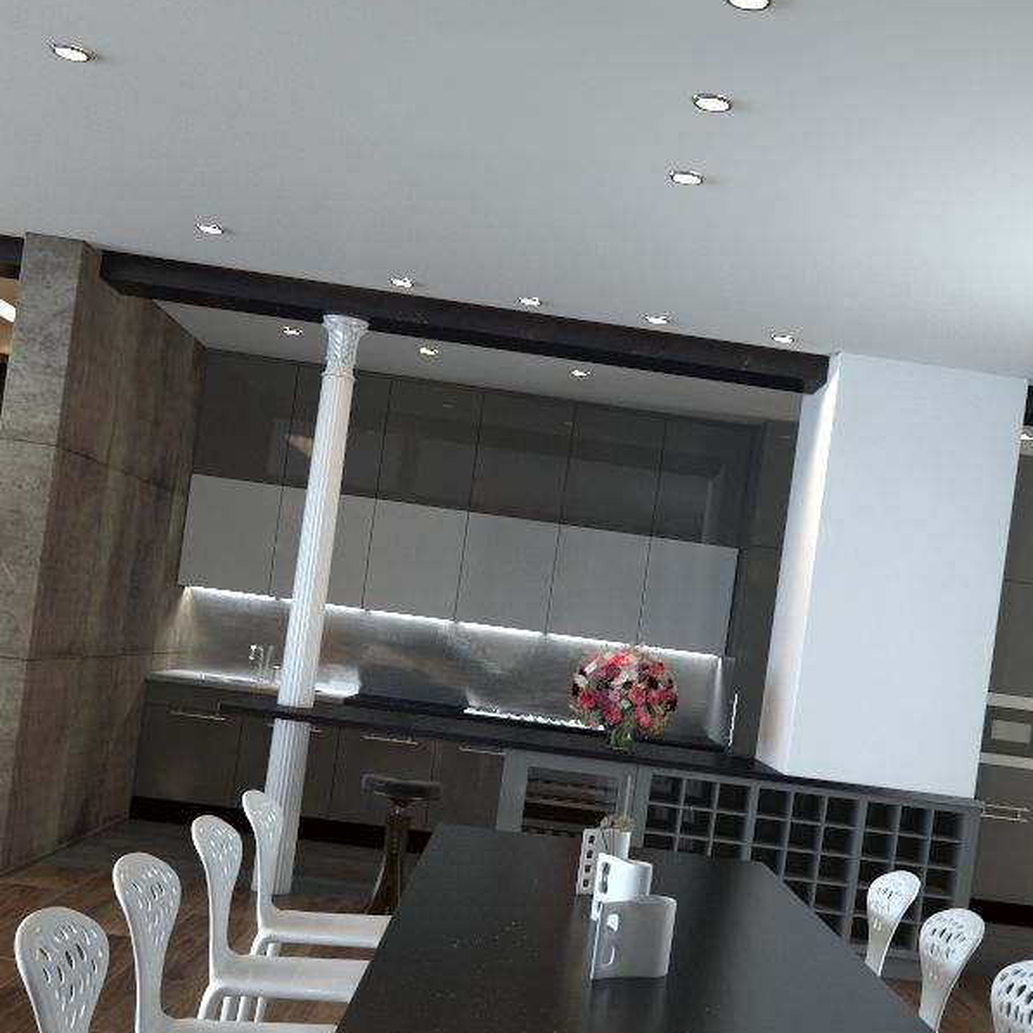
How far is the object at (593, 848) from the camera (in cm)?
444.4
